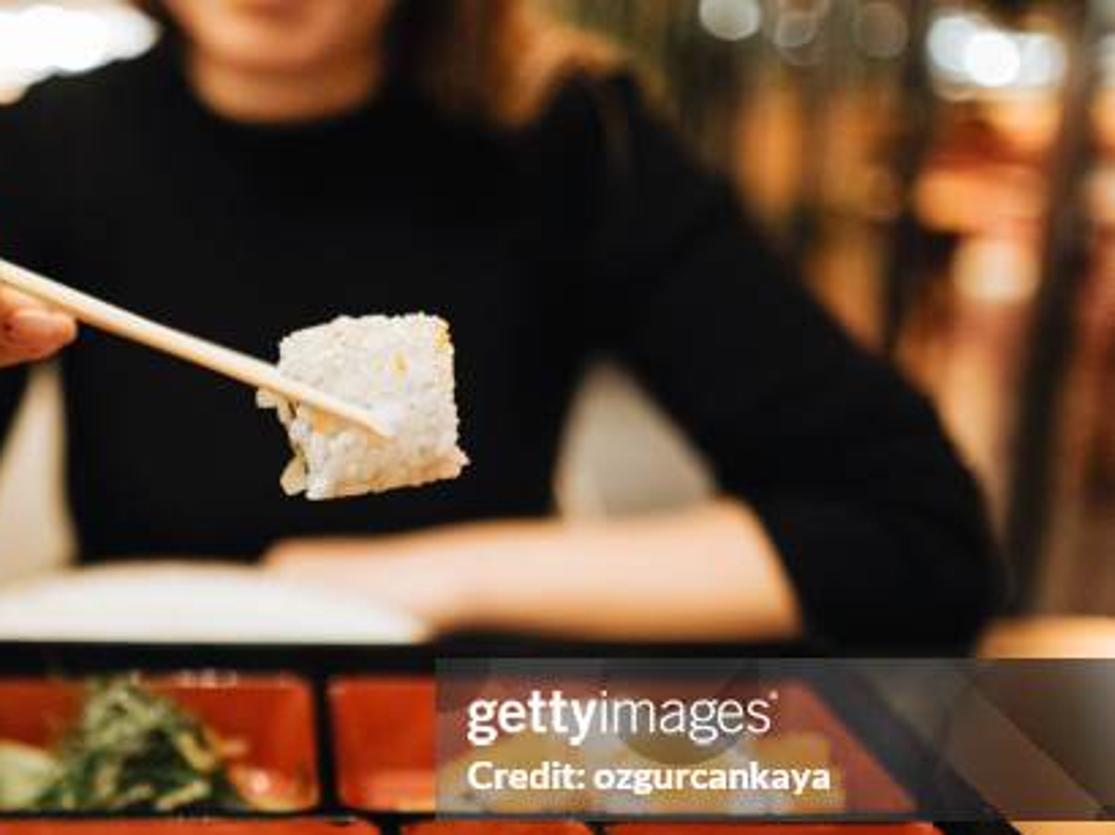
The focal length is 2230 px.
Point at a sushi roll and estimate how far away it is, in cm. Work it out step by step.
Position in the image: (387, 390)
Edge pixels: (297, 493), (439, 322)
Apparent span = √((439 − 297)² + (493 − 322)²) = 222 px
Physical span ≈ 5.3 cm
Distance = focal length × physical span ÷ apparent span = 2230 × 5.3 ÷ 222 = 53.2 cm
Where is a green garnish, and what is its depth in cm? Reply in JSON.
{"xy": [112, 760], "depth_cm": 68.1}
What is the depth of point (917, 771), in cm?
62.0
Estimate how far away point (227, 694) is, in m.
0.708
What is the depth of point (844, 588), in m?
0.912
